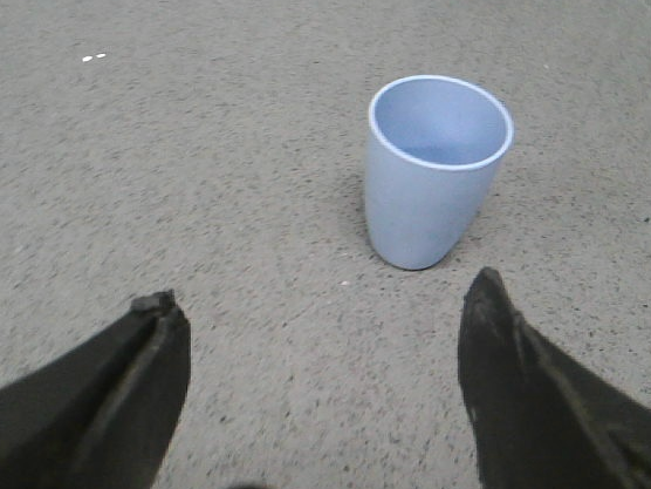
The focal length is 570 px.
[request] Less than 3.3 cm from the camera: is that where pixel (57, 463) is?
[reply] No
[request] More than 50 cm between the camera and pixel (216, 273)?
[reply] No
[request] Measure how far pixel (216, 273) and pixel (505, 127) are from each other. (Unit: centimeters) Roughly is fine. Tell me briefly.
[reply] The distance from pixel (216, 273) to pixel (505, 127) is 19 cm.
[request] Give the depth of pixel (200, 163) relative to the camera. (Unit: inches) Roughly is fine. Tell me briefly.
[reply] Pixel (200, 163) appears at a camera distance of 17 in.
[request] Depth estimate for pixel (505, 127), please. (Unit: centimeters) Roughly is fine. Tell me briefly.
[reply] Measured from the camera, pixel (505, 127) is 31 cm away.
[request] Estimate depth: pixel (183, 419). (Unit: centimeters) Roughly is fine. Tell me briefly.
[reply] The estimated depth of pixel (183, 419) from the camera is 31 cm.
